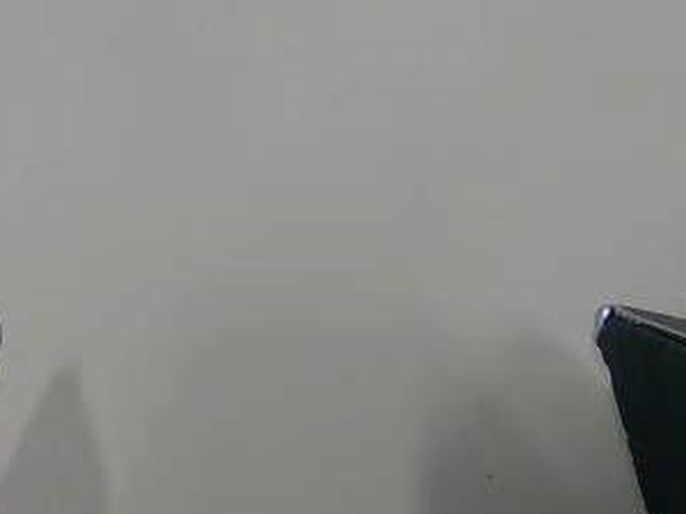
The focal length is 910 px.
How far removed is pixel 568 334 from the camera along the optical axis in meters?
0.12

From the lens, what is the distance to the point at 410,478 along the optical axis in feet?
0.34

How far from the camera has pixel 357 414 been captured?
0.361 feet

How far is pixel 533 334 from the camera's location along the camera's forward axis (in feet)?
0.38

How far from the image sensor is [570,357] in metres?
0.11

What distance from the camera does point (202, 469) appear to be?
0.347 feet

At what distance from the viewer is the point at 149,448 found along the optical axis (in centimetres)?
10.8

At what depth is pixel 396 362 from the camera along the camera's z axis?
0.12m
